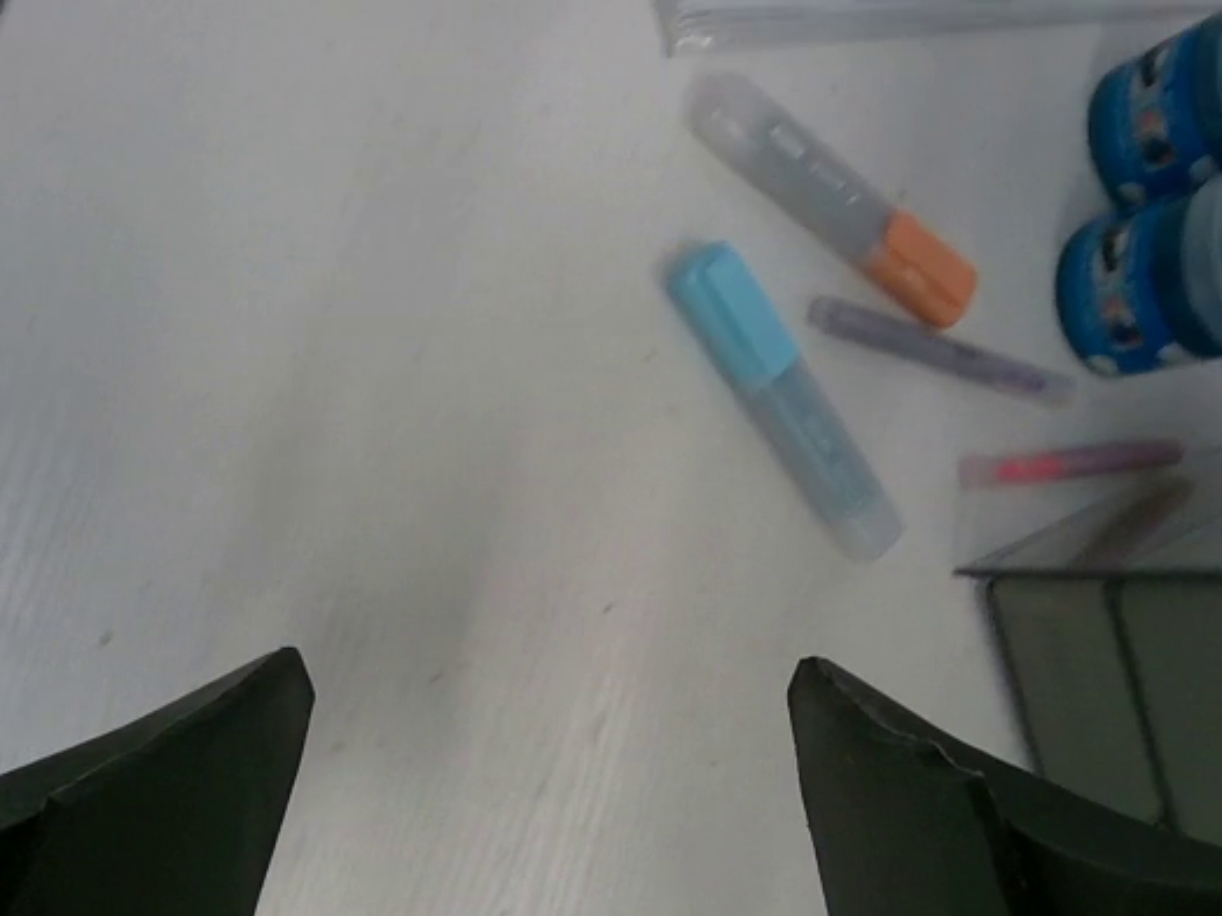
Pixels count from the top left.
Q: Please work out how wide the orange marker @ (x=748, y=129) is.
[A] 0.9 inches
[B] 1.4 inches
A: A
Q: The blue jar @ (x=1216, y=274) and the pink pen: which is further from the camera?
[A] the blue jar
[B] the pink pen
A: B
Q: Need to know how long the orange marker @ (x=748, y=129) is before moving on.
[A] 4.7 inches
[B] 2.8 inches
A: A
